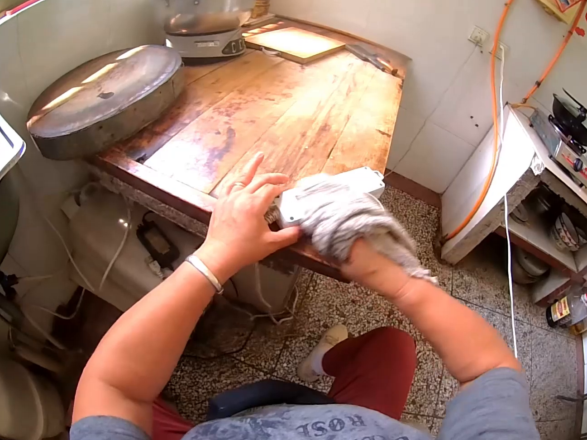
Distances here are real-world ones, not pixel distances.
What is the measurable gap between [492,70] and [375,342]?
50.97 inches

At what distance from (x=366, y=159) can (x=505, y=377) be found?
1.424 feet

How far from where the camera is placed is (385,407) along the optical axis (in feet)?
1.425

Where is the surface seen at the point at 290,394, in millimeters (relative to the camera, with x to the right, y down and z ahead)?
(-13, 311, 426)

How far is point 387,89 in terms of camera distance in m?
0.751

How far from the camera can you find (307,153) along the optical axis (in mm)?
489

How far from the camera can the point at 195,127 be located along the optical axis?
485mm

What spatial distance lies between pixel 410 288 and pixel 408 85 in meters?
1.232

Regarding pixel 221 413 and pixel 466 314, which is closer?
pixel 466 314

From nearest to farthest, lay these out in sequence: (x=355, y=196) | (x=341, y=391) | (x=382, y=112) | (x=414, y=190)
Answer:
1. (x=355, y=196)
2. (x=341, y=391)
3. (x=382, y=112)
4. (x=414, y=190)

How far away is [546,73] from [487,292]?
120.8 cm

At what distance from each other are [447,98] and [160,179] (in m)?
1.330

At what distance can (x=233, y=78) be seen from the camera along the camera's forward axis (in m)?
0.632

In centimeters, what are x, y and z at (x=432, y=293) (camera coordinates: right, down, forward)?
(16.8, 9.2, 30.3)

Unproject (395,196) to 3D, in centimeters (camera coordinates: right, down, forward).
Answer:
(55.6, -12.6, 144.9)

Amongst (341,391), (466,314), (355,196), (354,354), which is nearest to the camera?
(466,314)

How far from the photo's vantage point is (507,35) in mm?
769

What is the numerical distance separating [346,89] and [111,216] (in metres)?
0.713

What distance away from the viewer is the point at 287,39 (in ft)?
2.770

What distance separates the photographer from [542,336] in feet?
3.360

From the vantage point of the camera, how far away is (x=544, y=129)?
769 millimetres

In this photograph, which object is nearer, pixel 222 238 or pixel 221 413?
pixel 222 238

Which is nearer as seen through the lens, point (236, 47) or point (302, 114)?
point (302, 114)
